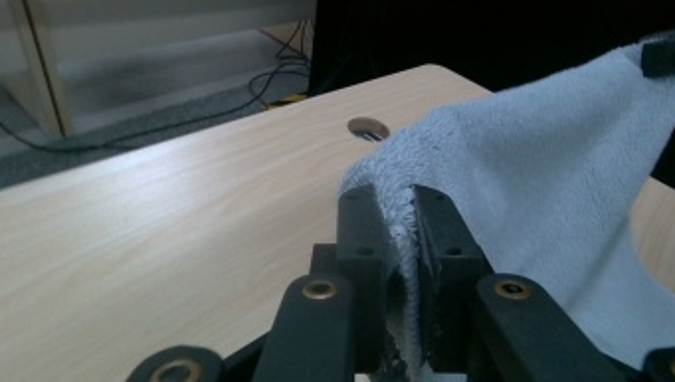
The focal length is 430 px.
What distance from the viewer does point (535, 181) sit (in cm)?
21.8

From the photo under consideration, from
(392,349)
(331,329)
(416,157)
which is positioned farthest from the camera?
(416,157)

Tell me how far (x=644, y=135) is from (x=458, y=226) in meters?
0.23

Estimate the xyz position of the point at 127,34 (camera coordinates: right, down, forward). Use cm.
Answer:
(-66.6, -49.8, 138.3)

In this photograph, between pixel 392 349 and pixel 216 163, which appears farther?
pixel 216 163

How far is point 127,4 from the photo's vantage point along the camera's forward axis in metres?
1.33

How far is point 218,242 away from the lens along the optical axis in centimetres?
33.1

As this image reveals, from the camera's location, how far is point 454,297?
0.08 metres

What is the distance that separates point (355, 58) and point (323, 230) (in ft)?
4.19

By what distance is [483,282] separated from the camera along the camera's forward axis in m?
0.07

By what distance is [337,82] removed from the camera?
5.156ft

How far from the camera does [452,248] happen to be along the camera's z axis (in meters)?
0.08

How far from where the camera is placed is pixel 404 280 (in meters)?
0.09

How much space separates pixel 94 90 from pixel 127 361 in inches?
64.59

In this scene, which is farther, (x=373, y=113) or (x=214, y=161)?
(x=373, y=113)

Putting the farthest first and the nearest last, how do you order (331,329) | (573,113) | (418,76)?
(418,76)
(573,113)
(331,329)

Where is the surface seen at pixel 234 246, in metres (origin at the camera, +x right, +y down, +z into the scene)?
(-0.078, 0.042, 0.330)

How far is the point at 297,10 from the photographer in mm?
1883

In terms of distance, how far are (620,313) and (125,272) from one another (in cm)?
36.4

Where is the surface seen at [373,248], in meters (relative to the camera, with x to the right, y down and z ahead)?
(0.007, 0.011, 0.083)

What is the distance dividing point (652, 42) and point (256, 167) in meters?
0.32

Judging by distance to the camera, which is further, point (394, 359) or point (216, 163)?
point (216, 163)

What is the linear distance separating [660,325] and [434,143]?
276 mm
